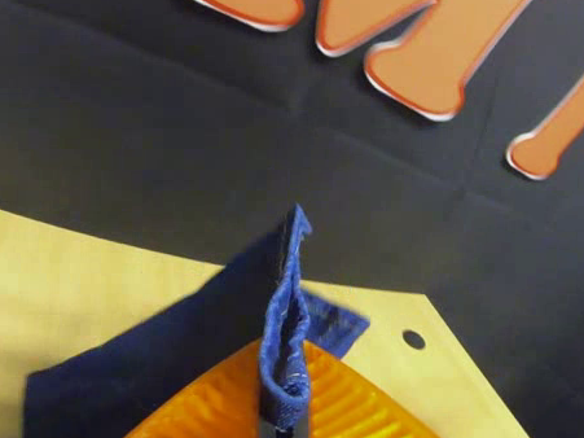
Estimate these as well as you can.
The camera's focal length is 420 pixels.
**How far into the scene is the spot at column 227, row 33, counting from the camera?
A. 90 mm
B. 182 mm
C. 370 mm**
C

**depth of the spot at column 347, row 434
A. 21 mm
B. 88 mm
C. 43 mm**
B

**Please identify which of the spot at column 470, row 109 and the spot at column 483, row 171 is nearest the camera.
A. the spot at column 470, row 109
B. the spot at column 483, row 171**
A

